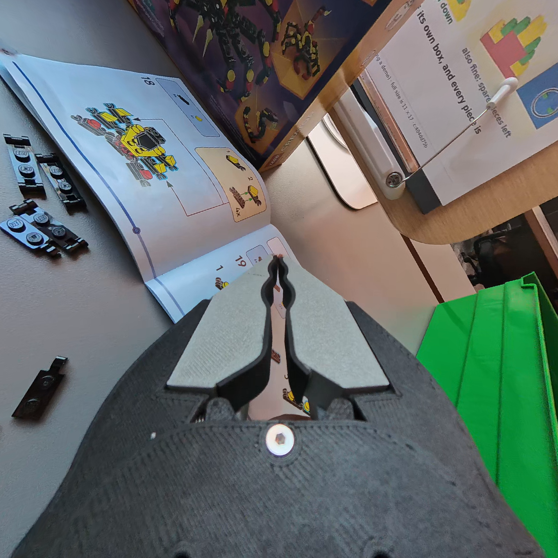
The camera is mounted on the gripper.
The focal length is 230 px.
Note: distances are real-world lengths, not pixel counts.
I'm wondering how far the point at (x=5, y=238) is from the point at (x=126, y=178).
Answer:
5.4 cm
Give me the depth of the point at (x=314, y=349).
Answer:
7.5 cm
The point at (x=472, y=272) or the point at (x=126, y=178), farther from camera?
Answer:
The point at (x=472, y=272)
For this image, determine the depth of the point at (x=5, y=238).
Answer:
9.8 cm
Pick the nearer of the point at (x=537, y=546) and the point at (x=269, y=55).
Answer:
The point at (x=537, y=546)
Has the point at (x=499, y=139) got more than 30 cm of space between it and the camera? Reply YES or NO.
Answer:
NO
Checking: how far is the point at (x=472, y=272) from the point at (x=537, y=546)?
Answer:
249.0 cm
